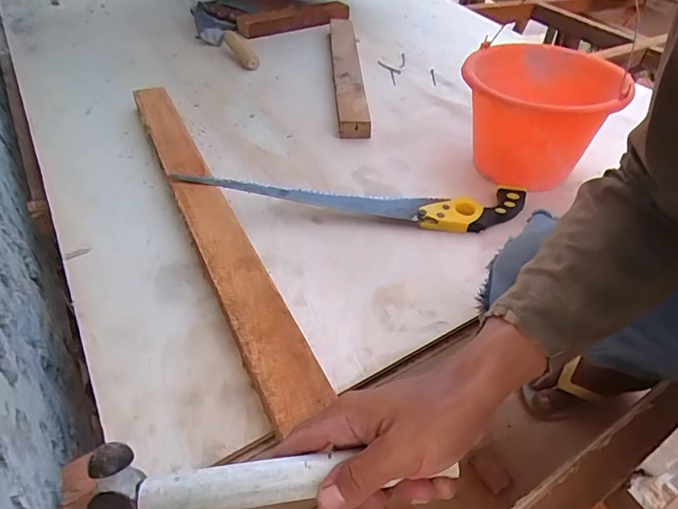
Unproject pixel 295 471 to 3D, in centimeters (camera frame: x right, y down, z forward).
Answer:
(-2.7, 13.5, 28.7)

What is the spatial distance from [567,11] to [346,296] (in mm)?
1793

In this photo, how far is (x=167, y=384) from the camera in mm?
468

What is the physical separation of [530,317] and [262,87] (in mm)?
808

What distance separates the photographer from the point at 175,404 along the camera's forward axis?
0.449 metres

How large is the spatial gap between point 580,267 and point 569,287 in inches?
0.72

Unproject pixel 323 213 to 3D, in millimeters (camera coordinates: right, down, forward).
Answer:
(-21, -58, 644)

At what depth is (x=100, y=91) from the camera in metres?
0.886

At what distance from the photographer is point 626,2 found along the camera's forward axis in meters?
1.799

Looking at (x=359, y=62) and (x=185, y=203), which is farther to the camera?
(x=359, y=62)

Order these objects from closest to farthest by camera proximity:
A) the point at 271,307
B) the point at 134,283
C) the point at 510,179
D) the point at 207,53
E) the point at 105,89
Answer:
the point at 271,307, the point at 134,283, the point at 510,179, the point at 105,89, the point at 207,53

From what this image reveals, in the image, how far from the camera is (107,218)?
66.0cm

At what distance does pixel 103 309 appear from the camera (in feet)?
1.743

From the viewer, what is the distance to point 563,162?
0.650 metres

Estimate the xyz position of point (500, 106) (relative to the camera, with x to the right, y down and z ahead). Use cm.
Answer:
(21.5, -19.7, 58.9)

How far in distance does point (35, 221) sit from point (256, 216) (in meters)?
0.352

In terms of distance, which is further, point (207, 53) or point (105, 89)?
point (207, 53)

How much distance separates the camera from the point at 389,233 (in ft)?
2.048

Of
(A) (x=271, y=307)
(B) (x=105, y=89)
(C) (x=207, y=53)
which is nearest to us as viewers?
(A) (x=271, y=307)

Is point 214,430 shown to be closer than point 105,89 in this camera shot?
Yes

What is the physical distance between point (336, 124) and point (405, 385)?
63.3cm

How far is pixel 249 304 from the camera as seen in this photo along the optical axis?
0.486 m

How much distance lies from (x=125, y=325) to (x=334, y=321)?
0.751ft
